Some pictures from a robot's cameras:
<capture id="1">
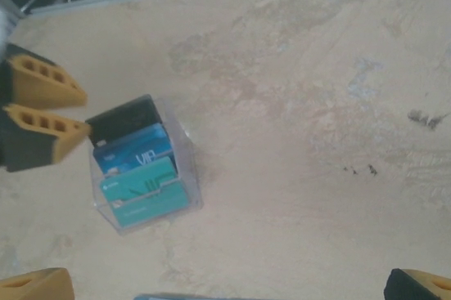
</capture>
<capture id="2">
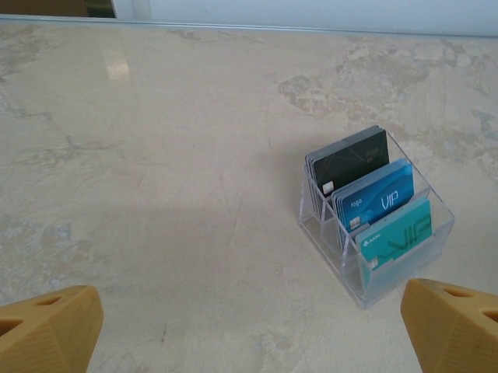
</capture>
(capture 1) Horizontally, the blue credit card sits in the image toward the left.
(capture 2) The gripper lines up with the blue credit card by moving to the right.
